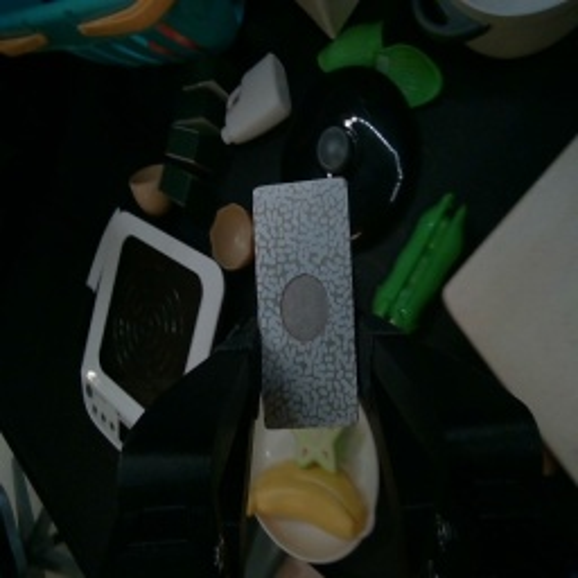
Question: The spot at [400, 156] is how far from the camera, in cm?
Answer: 26.0

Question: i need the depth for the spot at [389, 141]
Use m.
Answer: 0.263

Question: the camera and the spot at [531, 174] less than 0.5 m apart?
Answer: yes

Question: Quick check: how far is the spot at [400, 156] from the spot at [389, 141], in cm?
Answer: 1.2

